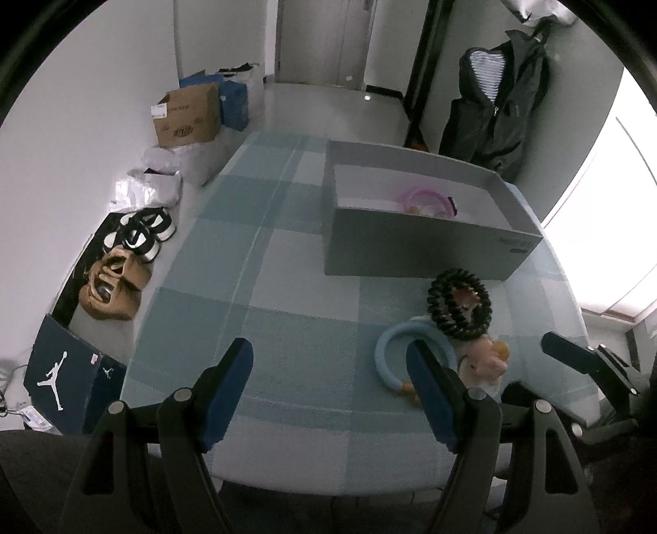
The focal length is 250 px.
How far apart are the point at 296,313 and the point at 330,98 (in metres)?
2.07

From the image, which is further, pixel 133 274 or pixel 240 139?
pixel 240 139

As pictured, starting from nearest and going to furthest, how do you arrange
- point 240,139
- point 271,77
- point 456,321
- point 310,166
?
point 456,321 < point 310,166 < point 240,139 < point 271,77

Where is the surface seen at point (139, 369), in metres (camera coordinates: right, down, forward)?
(-0.123, 0.058, 0.124)

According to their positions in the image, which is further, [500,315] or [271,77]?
[271,77]

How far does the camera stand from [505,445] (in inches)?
4.59

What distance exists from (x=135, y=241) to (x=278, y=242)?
2.184ft

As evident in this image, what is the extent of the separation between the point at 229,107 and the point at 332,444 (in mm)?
1311

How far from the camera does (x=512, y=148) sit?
37.8 cm

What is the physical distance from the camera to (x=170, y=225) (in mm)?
687

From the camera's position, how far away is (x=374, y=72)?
1690 millimetres

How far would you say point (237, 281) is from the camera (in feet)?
0.56

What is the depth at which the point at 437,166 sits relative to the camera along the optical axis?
0.21 m

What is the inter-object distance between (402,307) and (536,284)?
0.17m

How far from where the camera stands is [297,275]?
181 millimetres

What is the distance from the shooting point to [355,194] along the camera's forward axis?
231 millimetres

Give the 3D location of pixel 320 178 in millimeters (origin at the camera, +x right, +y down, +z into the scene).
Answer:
(-7, -108, 254)

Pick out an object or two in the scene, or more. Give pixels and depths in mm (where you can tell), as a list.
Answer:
- pink bracelet (427, 195)
- black beaded bracelet (460, 304)
- dark jacket (501, 111): 340 mm
- dark shoebox (62, 378)
- checked tablecloth (288, 296): 170 mm
- open grey box (411, 247): 161 mm
